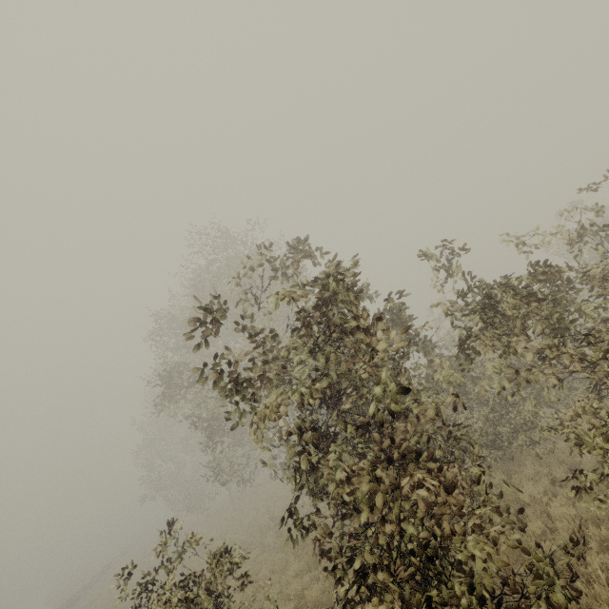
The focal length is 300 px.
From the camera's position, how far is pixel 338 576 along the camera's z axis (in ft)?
14.7

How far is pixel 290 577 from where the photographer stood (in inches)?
408

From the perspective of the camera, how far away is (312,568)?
1028cm

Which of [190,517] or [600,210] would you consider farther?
[190,517]

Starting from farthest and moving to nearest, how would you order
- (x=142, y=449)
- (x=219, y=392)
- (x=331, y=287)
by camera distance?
(x=142, y=449)
(x=219, y=392)
(x=331, y=287)

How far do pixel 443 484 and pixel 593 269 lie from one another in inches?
174

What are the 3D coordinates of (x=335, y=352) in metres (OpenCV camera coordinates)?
(0.45, 0.69, 4.39)

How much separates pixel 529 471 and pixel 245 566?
12074 mm

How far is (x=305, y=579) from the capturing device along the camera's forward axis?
385 inches

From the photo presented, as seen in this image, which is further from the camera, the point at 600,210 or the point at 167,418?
the point at 167,418

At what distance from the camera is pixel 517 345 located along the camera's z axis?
4535mm

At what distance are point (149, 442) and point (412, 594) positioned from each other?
3440cm

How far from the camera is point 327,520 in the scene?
516 inches

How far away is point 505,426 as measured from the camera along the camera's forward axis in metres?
9.29

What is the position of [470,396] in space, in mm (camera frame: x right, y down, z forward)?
(5491, 3037, 10070)

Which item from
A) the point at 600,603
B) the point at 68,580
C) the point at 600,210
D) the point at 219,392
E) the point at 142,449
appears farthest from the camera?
the point at 68,580

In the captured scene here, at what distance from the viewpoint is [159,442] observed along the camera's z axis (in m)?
31.8

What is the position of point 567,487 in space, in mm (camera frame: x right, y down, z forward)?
(6940, 4831, 8031)

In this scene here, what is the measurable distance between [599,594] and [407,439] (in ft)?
12.5

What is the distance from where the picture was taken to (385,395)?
17.1 ft

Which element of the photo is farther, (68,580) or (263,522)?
(68,580)

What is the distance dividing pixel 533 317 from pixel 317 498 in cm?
489
